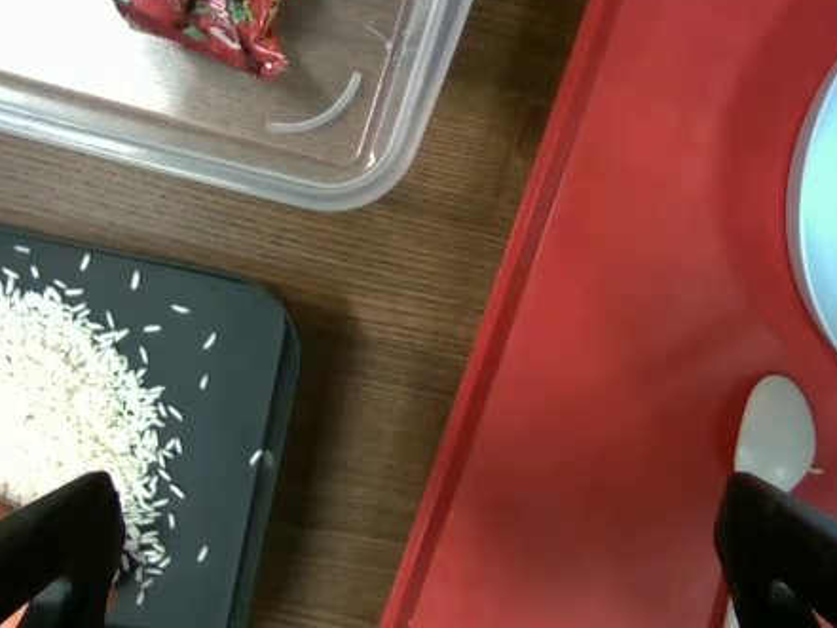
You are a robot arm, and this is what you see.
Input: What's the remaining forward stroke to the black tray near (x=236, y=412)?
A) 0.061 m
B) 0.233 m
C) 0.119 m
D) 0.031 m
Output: C) 0.119 m
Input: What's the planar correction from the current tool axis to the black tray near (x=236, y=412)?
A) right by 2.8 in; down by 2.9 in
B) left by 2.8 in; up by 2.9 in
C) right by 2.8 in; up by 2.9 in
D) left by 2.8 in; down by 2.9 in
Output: D) left by 2.8 in; down by 2.9 in
